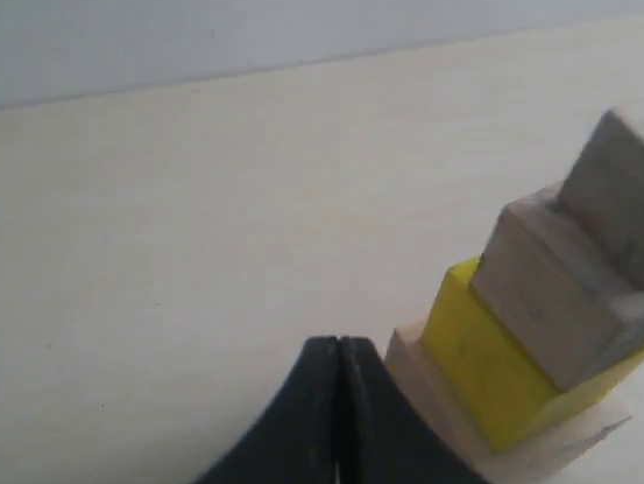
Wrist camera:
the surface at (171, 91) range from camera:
19.3 in
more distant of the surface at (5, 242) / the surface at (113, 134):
the surface at (113, 134)
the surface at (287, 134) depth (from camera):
18.5 in
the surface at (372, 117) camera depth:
19.5 in
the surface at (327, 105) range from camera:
19.6 in
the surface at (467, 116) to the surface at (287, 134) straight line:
6.5 in
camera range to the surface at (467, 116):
19.9 in
